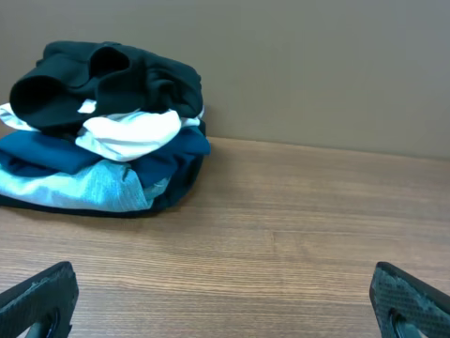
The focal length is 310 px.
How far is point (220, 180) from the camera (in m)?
0.487
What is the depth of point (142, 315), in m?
0.269
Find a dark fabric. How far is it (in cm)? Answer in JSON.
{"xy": [156, 165], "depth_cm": 36.5}
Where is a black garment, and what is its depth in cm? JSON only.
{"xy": [112, 73], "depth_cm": 32.7}
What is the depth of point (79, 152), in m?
0.344
